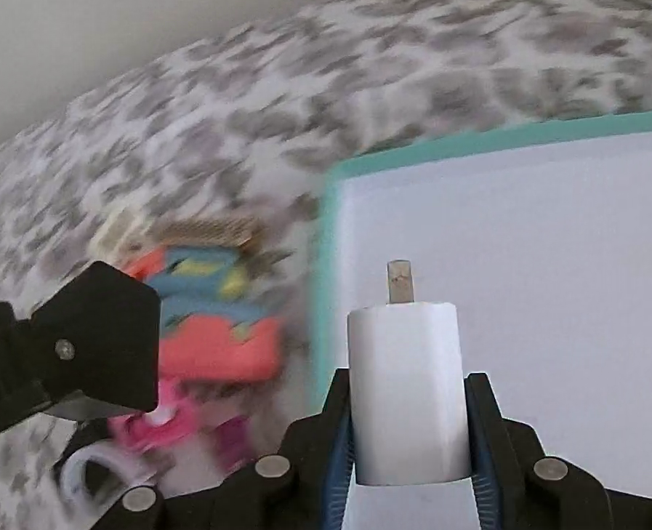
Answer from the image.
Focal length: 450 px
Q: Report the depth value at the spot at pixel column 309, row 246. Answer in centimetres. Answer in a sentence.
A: The spot at pixel column 309, row 246 lies at roughly 27.0 centimetres from the camera.
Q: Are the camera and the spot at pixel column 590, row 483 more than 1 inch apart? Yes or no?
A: Yes.
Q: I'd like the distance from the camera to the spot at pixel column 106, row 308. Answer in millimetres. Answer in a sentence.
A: From where the picture was taken, the spot at pixel column 106, row 308 is about 122 millimetres away.
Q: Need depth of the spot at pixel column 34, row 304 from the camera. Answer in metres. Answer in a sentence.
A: Seen from the camera, the spot at pixel column 34, row 304 lies at a depth of 0.368 metres.
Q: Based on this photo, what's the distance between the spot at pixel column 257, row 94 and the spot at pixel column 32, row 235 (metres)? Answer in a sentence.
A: The distance separating the spot at pixel column 257, row 94 and the spot at pixel column 32, row 235 is roughly 0.312 metres.
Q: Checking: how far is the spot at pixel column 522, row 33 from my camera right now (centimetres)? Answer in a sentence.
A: Seen from the camera, the spot at pixel column 522, row 33 lies at a depth of 29.3 centimetres.
